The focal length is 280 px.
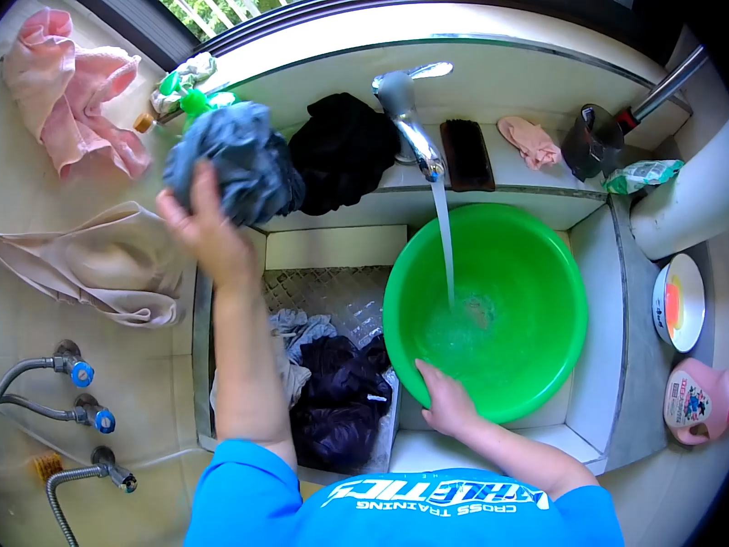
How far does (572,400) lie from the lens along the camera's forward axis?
1.508ft

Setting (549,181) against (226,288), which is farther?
(549,181)

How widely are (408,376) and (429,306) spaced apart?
0.164 meters

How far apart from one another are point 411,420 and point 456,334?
0.210 m

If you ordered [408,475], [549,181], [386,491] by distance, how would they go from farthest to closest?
[549,181]
[408,475]
[386,491]

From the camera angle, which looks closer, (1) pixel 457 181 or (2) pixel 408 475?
(2) pixel 408 475

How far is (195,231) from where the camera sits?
20.7cm

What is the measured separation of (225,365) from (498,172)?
44.8 centimetres

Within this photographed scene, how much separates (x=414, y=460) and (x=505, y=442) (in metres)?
0.163

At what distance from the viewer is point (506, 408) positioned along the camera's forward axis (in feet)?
1.551

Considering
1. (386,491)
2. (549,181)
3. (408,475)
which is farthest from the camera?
(549,181)

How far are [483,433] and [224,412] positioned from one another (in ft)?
1.135

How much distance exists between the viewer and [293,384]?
1.207 ft

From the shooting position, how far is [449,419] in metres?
0.373

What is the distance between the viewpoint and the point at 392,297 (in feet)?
1.487

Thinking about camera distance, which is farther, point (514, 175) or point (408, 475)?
point (514, 175)

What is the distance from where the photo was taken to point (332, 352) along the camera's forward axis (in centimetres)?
43.7

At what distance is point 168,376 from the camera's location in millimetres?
383

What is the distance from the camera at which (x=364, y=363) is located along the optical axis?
40.6 centimetres

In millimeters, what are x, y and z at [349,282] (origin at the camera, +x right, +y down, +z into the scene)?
(-31, 19, 586)

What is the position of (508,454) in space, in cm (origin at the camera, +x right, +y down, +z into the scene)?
(20.3, 24.3, 28.8)

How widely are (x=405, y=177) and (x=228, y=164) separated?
11.41 inches

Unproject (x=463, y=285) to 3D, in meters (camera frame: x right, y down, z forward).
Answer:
(0.199, 0.022, 0.541)
